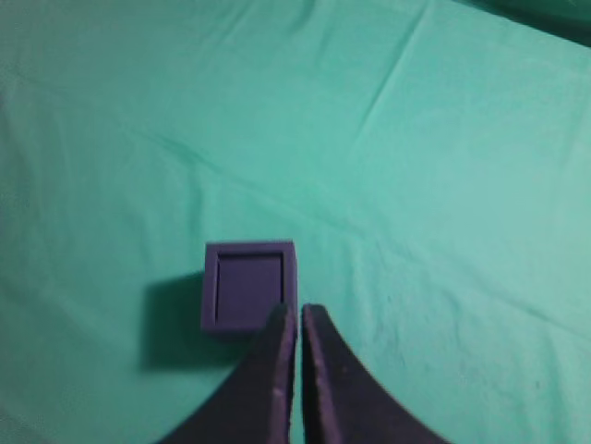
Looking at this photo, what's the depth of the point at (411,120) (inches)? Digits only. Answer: 22.1
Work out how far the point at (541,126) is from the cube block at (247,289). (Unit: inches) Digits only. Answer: 15.8
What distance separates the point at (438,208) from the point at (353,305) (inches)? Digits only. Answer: 5.8
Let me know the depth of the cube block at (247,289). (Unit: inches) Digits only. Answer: 15.9
